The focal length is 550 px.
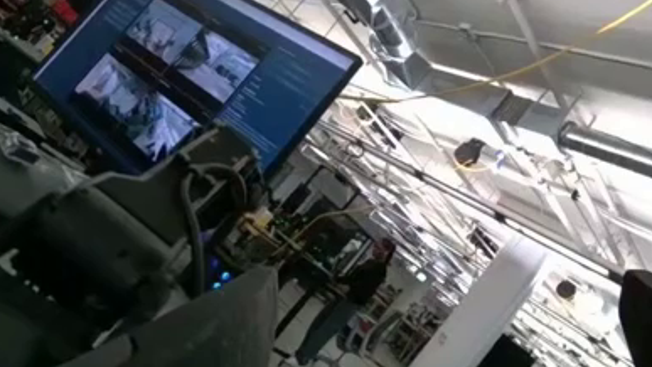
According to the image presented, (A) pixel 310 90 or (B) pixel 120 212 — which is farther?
(A) pixel 310 90

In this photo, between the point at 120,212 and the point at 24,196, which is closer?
the point at 120,212

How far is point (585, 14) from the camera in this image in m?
3.06

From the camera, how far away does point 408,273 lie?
5.94 meters

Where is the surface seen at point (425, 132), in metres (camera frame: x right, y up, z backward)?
(1.067, 0.547, -5.760)

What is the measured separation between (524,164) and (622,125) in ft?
3.51

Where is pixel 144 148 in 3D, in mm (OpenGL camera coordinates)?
(-328, 63, -1057)

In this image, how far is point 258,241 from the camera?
560.5cm

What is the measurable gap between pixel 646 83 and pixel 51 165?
3.21m

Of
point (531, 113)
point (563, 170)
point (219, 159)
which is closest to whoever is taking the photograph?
point (219, 159)

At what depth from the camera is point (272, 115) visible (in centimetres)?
96.2

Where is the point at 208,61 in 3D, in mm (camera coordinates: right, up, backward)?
(-219, 231, -1082)

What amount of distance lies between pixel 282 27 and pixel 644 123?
3263mm

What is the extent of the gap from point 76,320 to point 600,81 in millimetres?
3788

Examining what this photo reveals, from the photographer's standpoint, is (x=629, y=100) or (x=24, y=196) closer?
(x=24, y=196)

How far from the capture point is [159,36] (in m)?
1.18

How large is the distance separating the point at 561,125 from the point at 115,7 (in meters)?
3.37

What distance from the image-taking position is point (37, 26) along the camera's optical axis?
4.21 m

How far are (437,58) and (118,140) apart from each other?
4090 millimetres

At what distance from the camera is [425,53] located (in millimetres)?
4862

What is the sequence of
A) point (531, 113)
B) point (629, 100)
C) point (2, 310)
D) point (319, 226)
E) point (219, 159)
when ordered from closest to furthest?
point (2, 310) < point (219, 159) < point (629, 100) < point (531, 113) < point (319, 226)

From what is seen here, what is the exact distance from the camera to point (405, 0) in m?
4.28

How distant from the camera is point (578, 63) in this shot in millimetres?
3451
